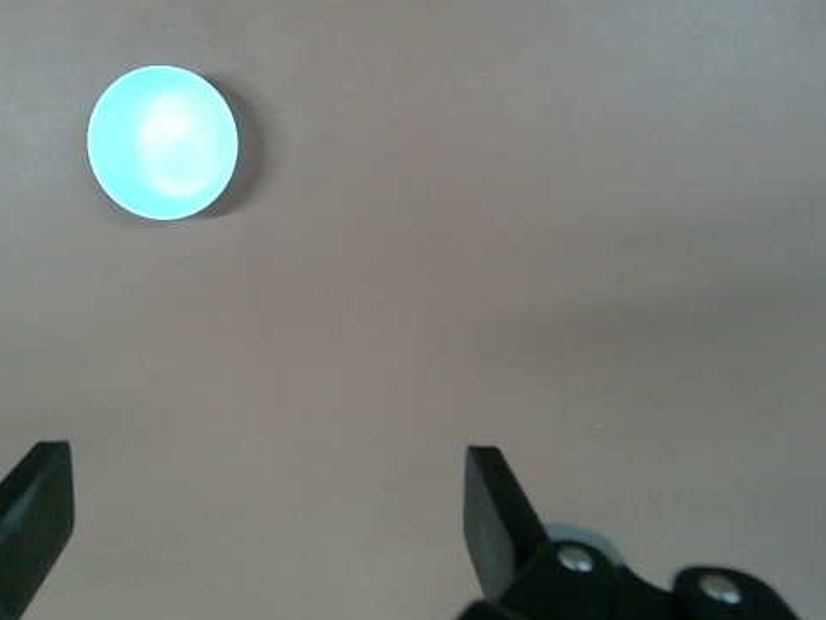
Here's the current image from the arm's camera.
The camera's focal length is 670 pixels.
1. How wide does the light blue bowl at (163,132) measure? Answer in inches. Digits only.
4.7
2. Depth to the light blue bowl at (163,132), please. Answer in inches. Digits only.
22.0
